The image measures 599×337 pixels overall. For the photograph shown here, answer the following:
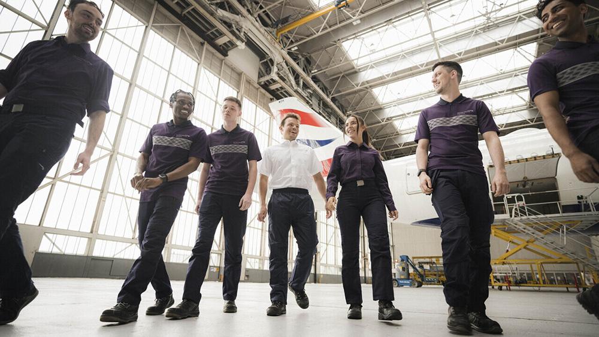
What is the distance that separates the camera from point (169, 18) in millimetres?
14797

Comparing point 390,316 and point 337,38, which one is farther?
point 337,38

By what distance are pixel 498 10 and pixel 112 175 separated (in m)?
18.2

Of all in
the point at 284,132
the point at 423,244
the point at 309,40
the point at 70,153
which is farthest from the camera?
the point at 423,244

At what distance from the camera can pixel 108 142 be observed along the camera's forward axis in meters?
12.0

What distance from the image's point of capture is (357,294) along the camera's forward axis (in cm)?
277

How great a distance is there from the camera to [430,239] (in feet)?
85.0

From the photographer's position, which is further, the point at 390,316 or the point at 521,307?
the point at 521,307

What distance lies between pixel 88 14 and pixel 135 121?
39.4ft

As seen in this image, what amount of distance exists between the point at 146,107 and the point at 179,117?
1202 centimetres

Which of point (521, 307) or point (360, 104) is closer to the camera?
point (521, 307)

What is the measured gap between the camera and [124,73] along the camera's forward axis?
1262cm

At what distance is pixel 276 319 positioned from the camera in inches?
96.7

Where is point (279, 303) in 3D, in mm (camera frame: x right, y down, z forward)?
(-188, 1262, 2871)

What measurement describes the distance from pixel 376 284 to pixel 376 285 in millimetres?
11

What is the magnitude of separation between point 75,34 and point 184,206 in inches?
536

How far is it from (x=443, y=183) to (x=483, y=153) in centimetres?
678

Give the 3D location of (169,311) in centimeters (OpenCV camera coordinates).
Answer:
(-99, 109, 233)

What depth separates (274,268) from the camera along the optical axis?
3.12 metres

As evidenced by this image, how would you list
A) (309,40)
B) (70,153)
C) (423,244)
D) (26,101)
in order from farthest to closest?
(423,244), (309,40), (70,153), (26,101)

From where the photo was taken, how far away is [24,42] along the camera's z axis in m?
10.1

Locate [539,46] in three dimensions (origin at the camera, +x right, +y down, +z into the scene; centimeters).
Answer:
(1254, -634, 1599)

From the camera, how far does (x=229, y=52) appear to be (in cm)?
1734
